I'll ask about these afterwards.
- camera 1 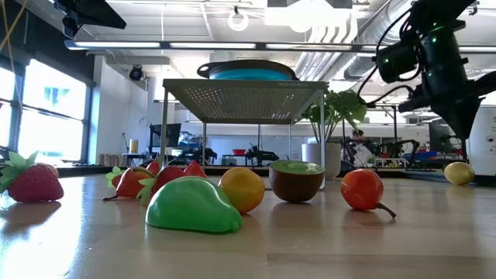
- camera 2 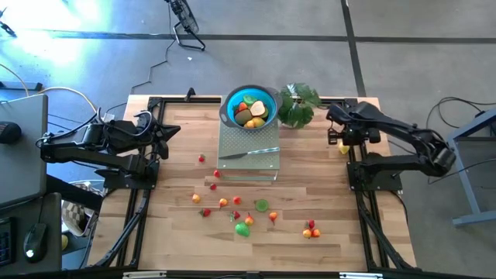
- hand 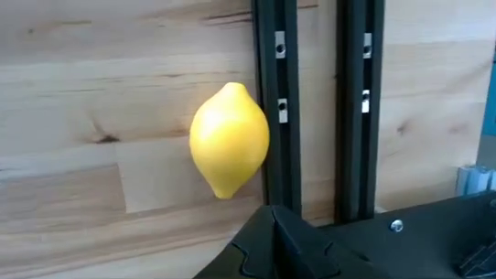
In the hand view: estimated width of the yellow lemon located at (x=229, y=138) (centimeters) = 4.7
